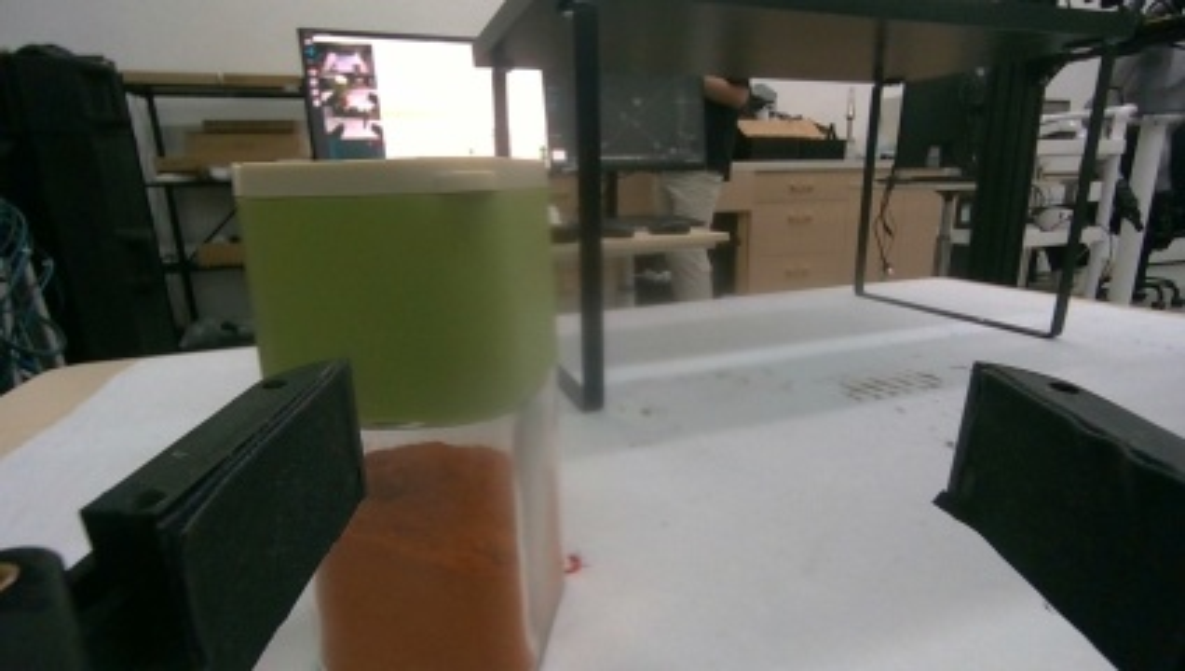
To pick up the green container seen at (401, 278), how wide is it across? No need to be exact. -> 6 centimeters, roughly.
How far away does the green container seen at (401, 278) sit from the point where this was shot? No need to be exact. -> 12 centimeters or so.
